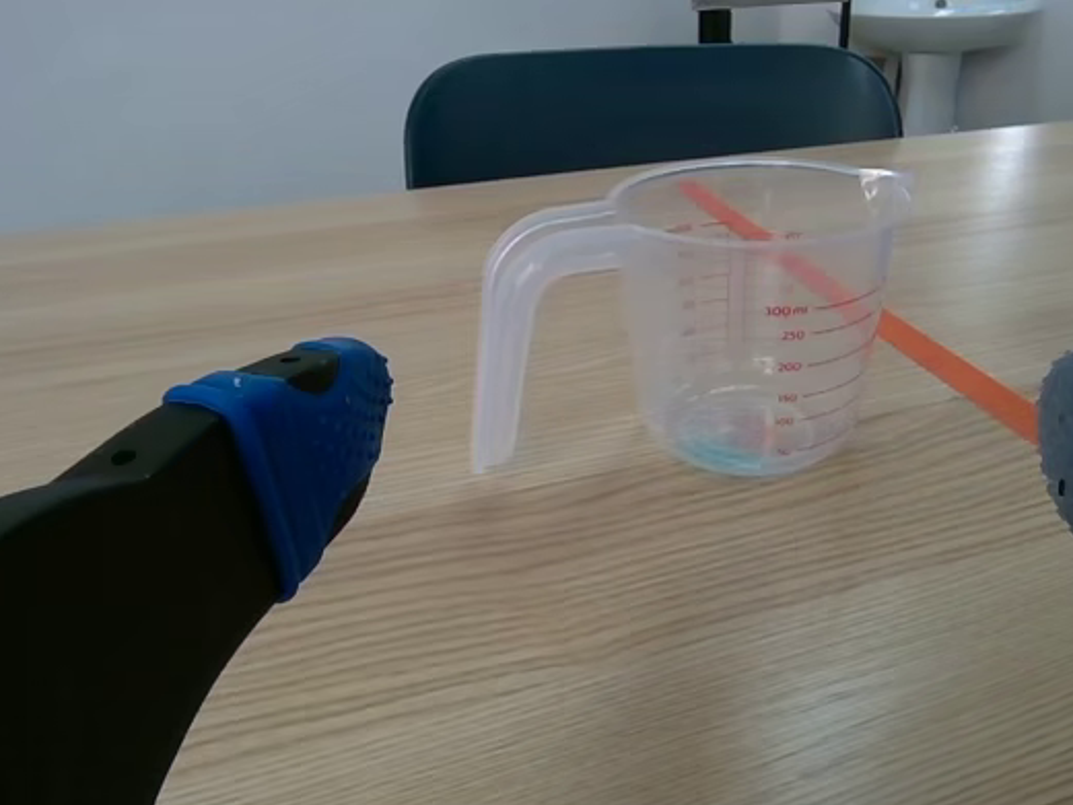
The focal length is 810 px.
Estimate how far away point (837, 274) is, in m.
0.22
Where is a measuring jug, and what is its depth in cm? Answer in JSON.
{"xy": [750, 260], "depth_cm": 21.7}
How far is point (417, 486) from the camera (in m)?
0.27
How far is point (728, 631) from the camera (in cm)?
21.2
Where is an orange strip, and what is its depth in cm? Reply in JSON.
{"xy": [997, 400], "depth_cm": 31.3}
